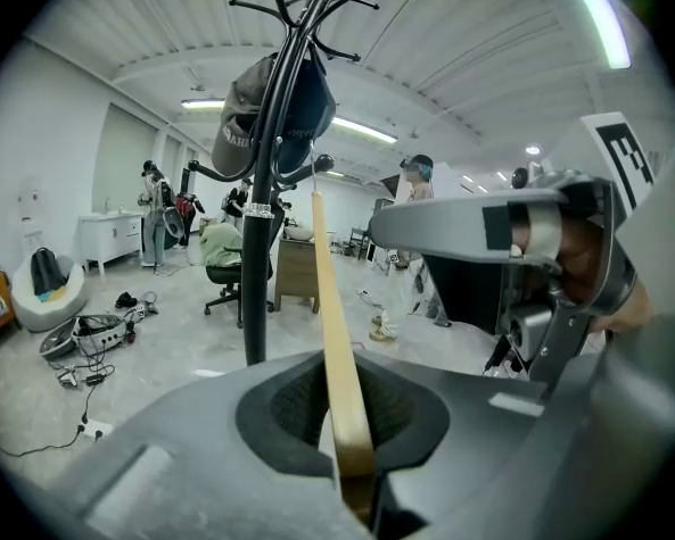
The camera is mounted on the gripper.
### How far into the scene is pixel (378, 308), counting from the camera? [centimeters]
229.3 centimeters

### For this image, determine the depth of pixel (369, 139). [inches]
127.5 inches

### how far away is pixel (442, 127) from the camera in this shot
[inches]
83.5 inches

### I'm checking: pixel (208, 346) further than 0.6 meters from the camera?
yep

